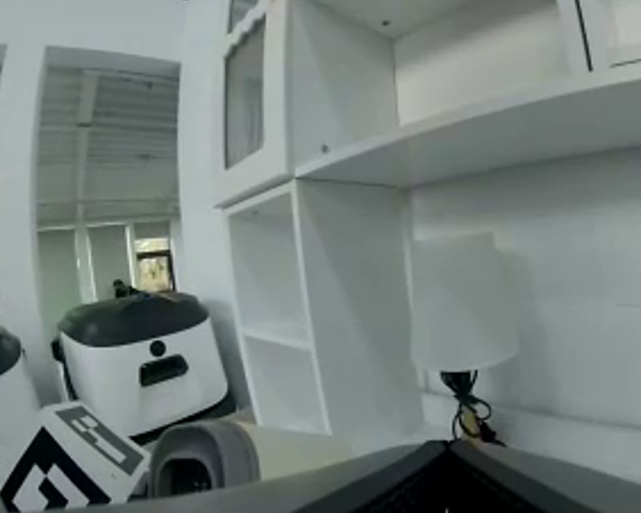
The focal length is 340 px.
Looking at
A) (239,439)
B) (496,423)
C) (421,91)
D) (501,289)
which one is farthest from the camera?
(421,91)

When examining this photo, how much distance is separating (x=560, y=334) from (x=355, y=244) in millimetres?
365

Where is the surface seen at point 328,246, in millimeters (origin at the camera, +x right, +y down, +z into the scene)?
(12, -16, 548)

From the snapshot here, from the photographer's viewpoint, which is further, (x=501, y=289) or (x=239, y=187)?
(x=239, y=187)

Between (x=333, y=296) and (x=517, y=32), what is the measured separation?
518mm

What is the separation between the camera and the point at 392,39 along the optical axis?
0.65m

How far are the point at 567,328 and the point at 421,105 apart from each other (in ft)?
1.57

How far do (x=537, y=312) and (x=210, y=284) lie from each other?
1451 mm

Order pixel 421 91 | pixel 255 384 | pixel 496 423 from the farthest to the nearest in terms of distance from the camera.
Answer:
pixel 255 384, pixel 421 91, pixel 496 423

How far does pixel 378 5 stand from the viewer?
1.796 ft

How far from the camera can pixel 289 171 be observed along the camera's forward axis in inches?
20.39

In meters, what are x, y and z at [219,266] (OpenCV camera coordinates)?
(-0.423, 0.040, 1.527)

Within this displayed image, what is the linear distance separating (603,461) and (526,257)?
35.9cm

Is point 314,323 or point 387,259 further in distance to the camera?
point 387,259

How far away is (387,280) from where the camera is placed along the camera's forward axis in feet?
2.01

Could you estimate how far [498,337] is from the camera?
0.39 m

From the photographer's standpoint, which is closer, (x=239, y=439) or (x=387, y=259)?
(x=239, y=439)

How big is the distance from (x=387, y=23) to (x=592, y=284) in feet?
1.98

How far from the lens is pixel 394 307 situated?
2.035ft

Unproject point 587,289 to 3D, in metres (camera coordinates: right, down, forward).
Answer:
(0.377, 0.045, 0.392)

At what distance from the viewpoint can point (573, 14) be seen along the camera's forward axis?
195 millimetres

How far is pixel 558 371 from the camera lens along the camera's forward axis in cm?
43.2

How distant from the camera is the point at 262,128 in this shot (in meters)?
0.58
